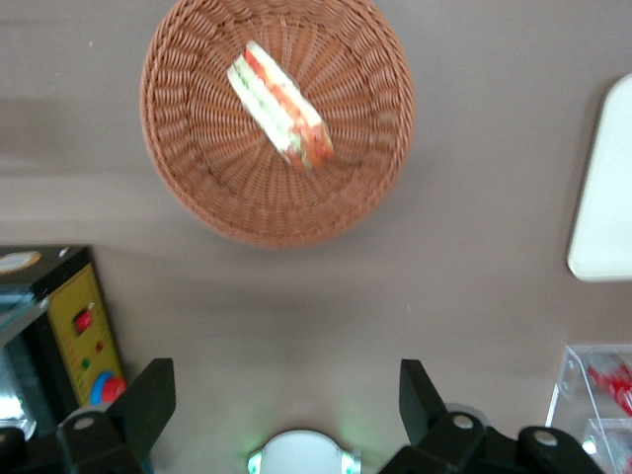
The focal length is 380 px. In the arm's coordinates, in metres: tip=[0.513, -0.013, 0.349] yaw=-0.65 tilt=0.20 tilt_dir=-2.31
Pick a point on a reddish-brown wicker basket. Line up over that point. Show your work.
Reddish-brown wicker basket: at (339, 48)
Going straight down, the gripper lands at: (311, 188)
Error right in the picture ≈ 0.032 m
Error up in the picture ≈ 0.158 m
Picture right, in the arm's axes = (cos(yaw), sin(yaw)) = (cos(-0.65), sin(-0.65)) = (0.796, -0.605)
Picture up, in the arm's axes = (-sin(yaw), cos(yaw)) = (0.605, 0.796)
Move = error right * picture right + error up * picture up = 0.032 * (0.796, -0.605) + 0.158 * (0.605, 0.796) = (0.121, 0.106) m
Target = tip + move = (0.513, -0.013) + (0.121, 0.106) = (0.634, 0.093) m
Distance to move = sqrt(0.121^2 + 0.106^2) = 0.161 m
Lined up before moving (within 0.02 m)? 0.161 >= 0.02, so no
